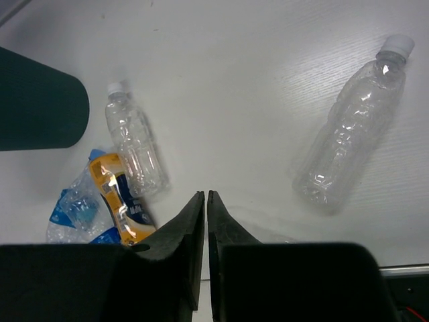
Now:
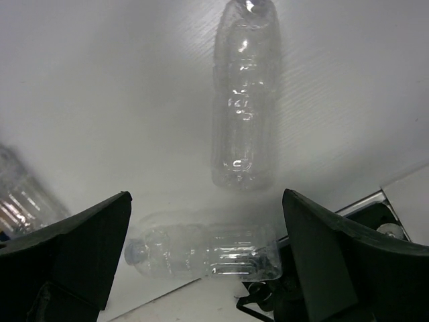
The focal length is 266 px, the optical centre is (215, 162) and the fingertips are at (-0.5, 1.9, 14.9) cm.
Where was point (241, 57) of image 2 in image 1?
[361, 103]
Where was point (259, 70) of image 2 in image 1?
[369, 119]
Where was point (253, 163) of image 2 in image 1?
[332, 185]
